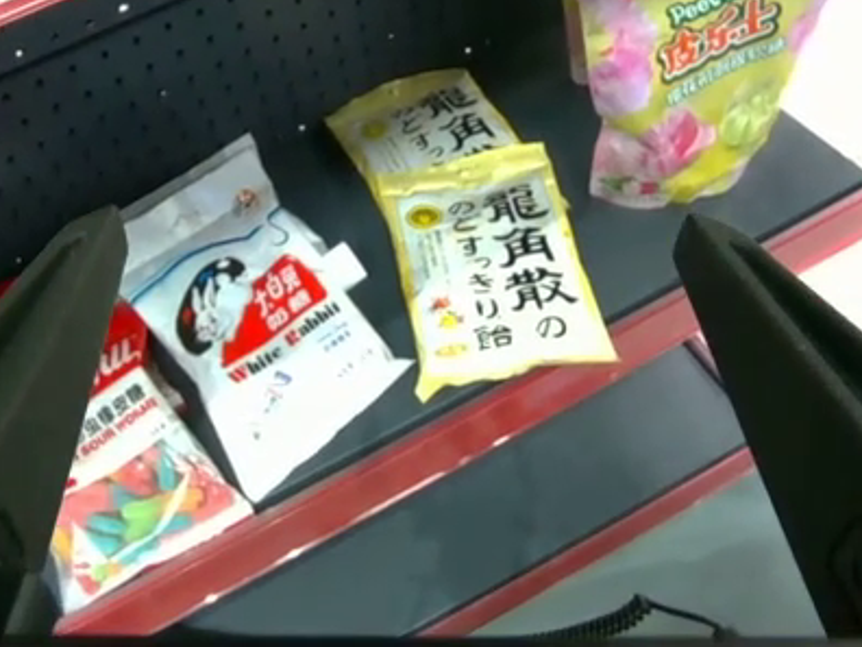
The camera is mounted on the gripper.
Operator: Tell me how wide the yellow candy bag at pixel <495, 286> is.
Robot: 12.4 cm
Operator: camera to the yellow candy bag at pixel <495, 286> distance pls
Robot: 50.1 cm
